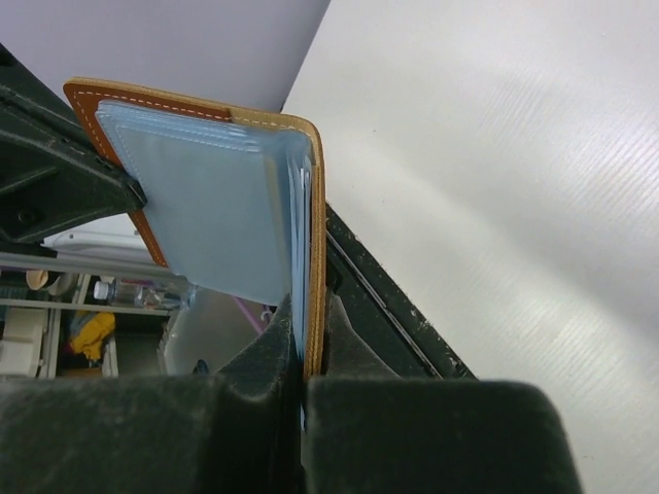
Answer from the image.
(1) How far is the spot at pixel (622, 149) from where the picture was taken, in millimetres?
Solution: 268 millimetres
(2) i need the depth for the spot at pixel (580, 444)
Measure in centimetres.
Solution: 26.0 centimetres
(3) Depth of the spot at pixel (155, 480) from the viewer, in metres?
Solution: 0.029 metres
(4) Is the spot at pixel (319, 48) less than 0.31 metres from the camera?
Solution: Nope
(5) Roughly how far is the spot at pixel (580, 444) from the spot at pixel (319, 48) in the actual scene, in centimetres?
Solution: 57.6 centimetres
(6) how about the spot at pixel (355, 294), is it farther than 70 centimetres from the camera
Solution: Nope
